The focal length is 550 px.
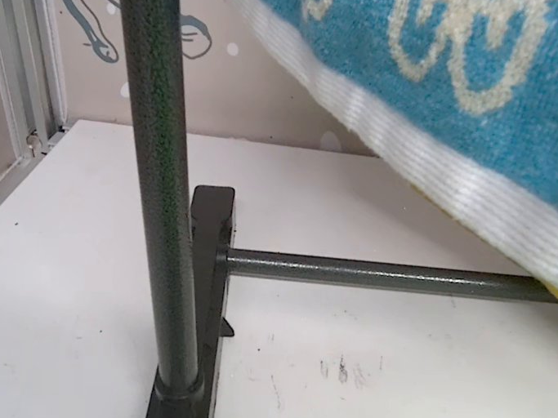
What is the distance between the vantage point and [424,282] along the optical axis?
0.321 m

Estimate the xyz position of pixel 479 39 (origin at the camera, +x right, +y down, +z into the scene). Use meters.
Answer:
(0.058, -0.046, 0.171)

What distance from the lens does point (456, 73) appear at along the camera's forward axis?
0.583 feet

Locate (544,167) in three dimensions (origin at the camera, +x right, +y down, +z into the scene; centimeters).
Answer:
(7.5, -1.0, 16.4)

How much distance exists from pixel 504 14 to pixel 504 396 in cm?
17.8

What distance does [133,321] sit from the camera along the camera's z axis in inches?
11.32

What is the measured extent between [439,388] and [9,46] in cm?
41.5

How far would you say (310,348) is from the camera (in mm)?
284

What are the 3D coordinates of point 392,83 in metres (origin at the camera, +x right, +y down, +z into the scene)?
(0.038, -0.040, 0.196)

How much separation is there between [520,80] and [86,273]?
0.246 metres

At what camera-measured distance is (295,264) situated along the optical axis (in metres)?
0.321

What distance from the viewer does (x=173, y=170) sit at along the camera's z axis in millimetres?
174

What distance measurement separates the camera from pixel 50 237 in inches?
13.36

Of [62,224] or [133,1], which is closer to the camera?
[133,1]

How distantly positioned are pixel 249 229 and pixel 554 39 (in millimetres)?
235

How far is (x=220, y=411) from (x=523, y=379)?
152 millimetres

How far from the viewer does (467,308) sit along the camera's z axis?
1.044ft

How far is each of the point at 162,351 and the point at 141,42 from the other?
0.113 metres

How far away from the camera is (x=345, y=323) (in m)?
0.300
